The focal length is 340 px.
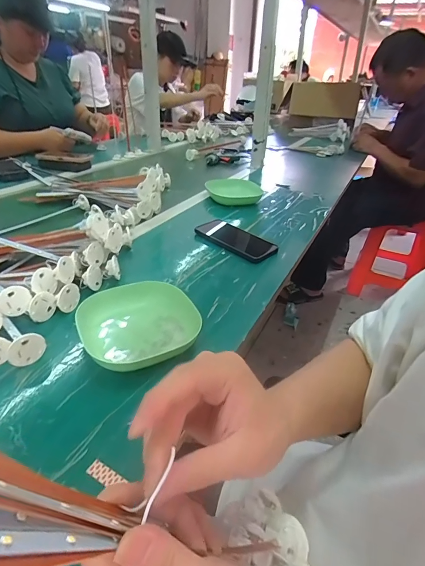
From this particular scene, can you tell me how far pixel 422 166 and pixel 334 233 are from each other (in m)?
0.50

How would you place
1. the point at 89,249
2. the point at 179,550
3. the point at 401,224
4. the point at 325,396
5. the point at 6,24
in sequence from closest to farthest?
the point at 179,550, the point at 325,396, the point at 89,249, the point at 6,24, the point at 401,224

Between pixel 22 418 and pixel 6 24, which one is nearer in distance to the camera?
pixel 22 418

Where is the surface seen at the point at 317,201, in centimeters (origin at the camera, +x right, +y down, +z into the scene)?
(28.7, -22.4, 90.6)

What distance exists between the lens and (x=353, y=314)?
179.9 cm

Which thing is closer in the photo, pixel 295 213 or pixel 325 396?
pixel 325 396

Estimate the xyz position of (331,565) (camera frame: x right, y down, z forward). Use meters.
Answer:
(0.099, 0.232, 0.287)

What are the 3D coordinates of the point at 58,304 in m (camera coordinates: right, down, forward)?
(-0.203, 0.028, 0.454)

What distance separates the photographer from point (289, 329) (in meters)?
1.63

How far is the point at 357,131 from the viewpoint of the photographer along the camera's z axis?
1.59 meters

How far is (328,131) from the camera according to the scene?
1.75 m

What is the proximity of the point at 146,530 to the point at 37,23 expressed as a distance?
1599 mm

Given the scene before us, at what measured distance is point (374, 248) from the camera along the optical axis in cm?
184.4

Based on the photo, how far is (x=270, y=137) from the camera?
186.6 centimetres

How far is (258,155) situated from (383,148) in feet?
2.21

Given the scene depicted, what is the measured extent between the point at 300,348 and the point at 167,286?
120.0 cm

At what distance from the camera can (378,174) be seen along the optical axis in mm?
1523

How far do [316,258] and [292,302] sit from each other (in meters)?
0.29

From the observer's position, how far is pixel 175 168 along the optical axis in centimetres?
141.2

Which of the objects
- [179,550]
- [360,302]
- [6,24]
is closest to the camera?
[179,550]

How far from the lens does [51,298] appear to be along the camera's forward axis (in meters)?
0.46

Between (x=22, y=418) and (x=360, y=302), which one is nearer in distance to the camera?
(x=22, y=418)

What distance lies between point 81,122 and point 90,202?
88.4 cm
